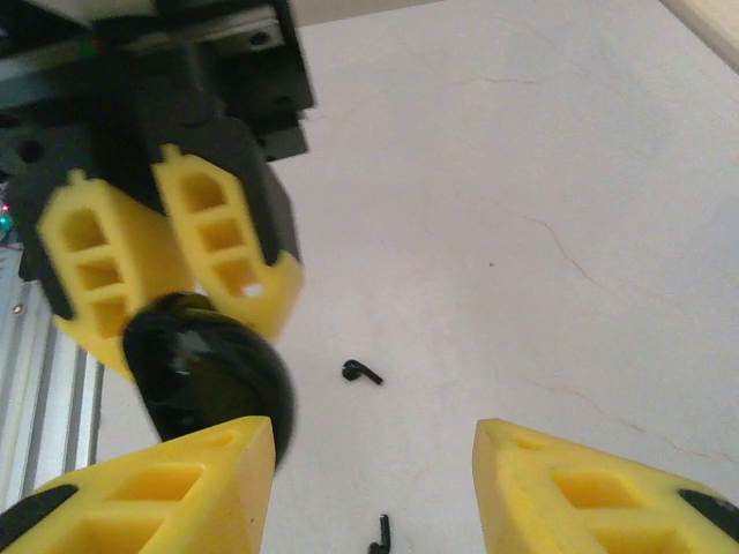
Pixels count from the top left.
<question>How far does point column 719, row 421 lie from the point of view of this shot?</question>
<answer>0.323 metres.</answer>
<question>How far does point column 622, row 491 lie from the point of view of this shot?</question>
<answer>0.066 metres.</answer>
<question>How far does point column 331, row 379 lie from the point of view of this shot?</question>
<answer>0.360 metres.</answer>
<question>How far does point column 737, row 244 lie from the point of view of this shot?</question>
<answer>0.398 metres.</answer>
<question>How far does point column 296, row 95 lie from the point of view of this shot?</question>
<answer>0.144 metres.</answer>
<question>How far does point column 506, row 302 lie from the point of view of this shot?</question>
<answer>0.384 metres.</answer>
